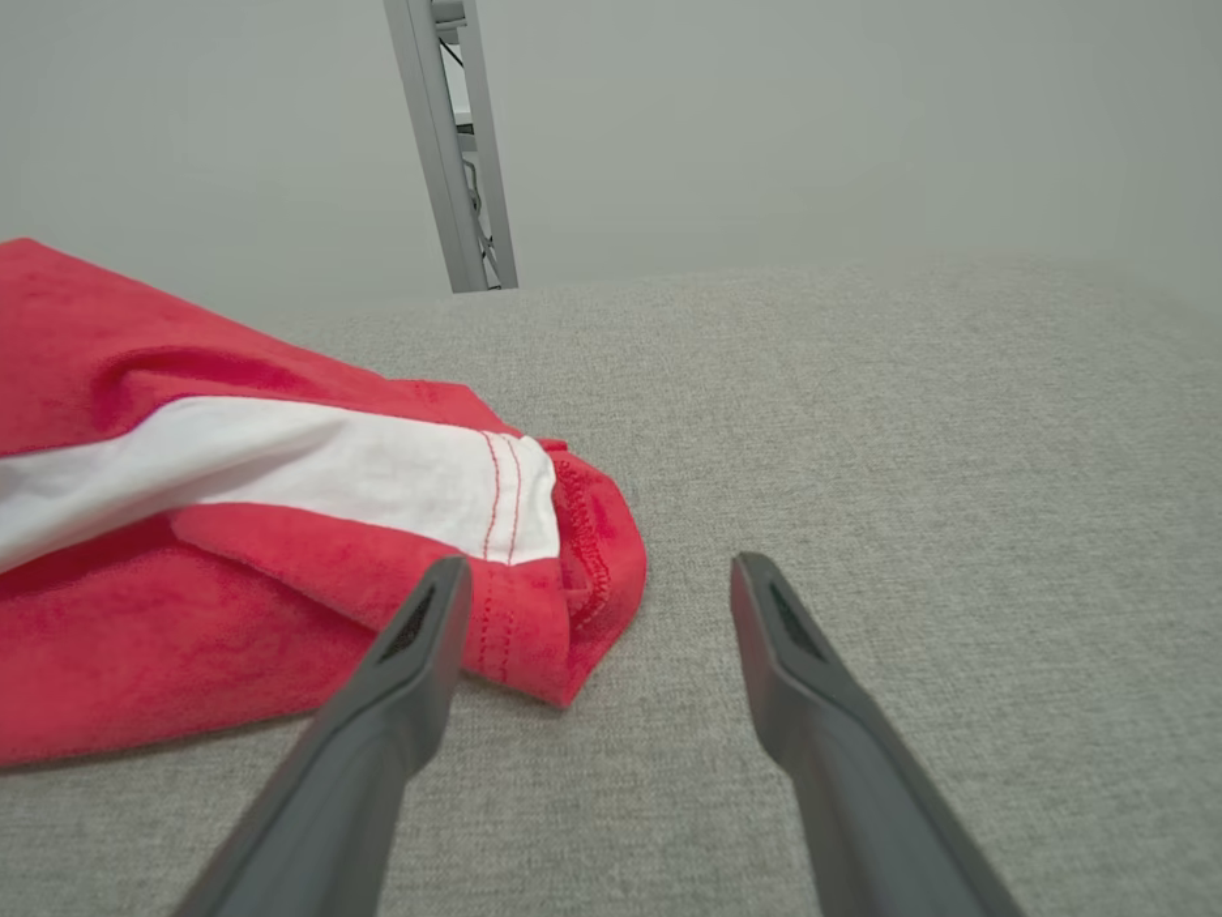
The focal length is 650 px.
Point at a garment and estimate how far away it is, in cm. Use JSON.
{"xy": [112, 508], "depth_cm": 13.7}
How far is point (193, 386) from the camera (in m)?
0.14
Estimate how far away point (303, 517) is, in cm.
13.4
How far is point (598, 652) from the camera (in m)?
0.15
